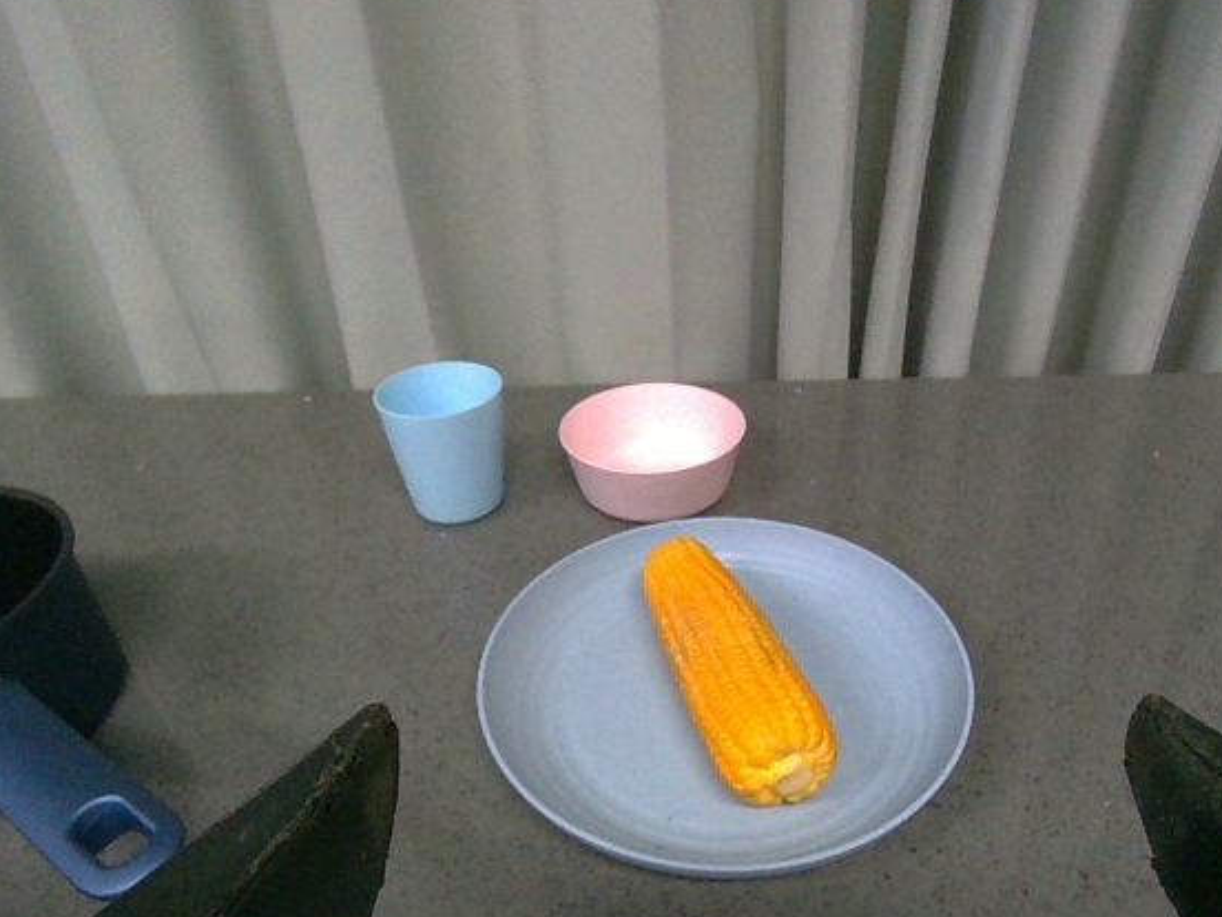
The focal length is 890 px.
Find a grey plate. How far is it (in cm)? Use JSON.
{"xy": [576, 718], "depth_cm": 40.4}
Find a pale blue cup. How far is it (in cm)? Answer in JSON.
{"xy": [443, 437], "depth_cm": 50.8}
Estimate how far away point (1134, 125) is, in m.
0.65
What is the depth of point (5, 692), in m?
0.31
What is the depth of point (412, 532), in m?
0.54
